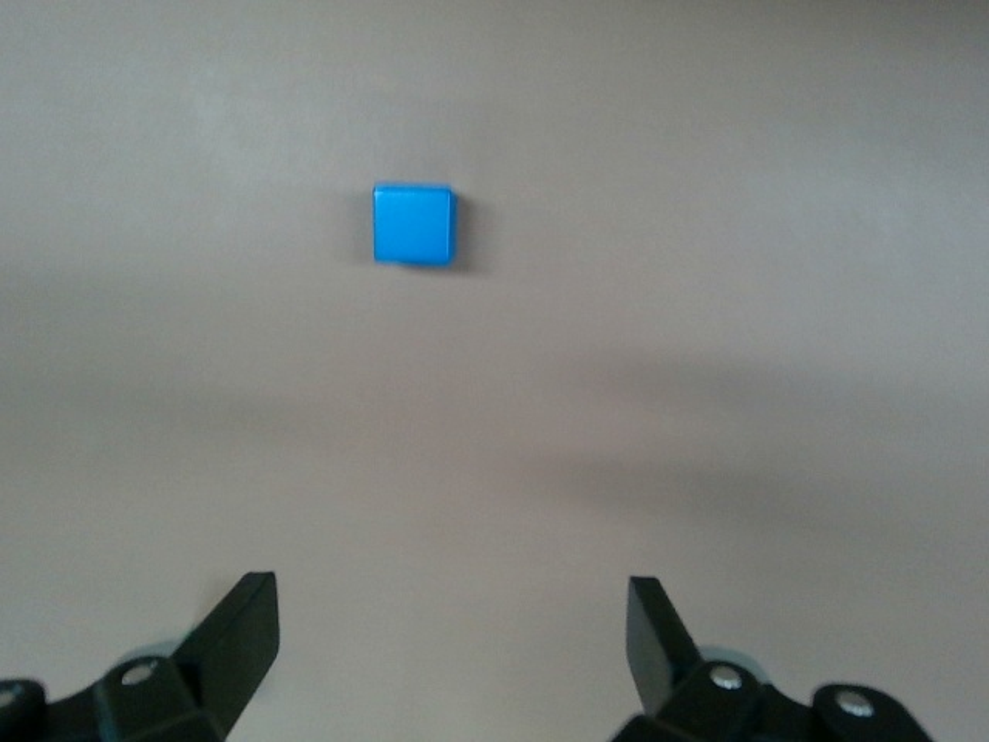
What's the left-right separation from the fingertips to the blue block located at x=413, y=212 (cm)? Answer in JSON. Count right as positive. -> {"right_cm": -4.1}
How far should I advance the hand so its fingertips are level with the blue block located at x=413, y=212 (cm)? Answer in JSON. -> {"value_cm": 23.6}
